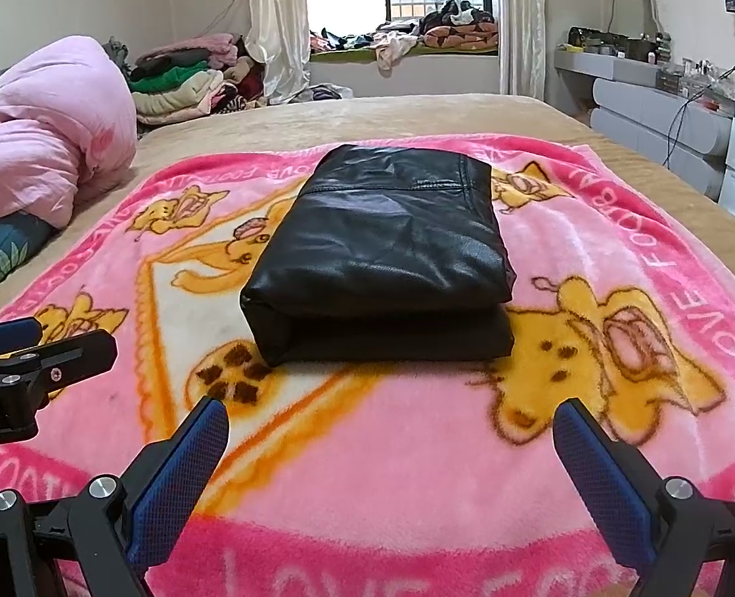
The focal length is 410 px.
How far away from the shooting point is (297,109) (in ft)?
5.42

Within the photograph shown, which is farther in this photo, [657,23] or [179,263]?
[657,23]

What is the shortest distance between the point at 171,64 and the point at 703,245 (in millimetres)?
2431

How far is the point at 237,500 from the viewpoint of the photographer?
209 mm

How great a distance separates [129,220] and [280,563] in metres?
0.69

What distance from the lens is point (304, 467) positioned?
8.94 inches

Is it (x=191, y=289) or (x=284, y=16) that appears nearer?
(x=191, y=289)

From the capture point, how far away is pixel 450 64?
2.63 m

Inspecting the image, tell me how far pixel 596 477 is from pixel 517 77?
3088 millimetres

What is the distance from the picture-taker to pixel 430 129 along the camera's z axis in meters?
1.05

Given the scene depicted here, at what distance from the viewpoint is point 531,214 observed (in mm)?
497

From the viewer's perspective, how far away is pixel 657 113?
1.39 meters

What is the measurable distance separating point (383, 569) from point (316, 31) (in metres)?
3.58

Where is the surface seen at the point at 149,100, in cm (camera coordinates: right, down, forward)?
(-125.8, -111.4, 185.3)

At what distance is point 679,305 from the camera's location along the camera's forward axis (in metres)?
0.31

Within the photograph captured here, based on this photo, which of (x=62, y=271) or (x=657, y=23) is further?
(x=657, y=23)

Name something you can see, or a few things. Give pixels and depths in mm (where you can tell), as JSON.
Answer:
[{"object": "bunched pink duvet", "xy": [0, 155]}, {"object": "pink cartoon blanket", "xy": [690, 306], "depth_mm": 310}, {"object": "black leather garment", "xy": [388, 266], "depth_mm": 280}]

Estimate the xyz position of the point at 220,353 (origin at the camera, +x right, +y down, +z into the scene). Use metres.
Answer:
(-0.125, 0.046, 0.324)
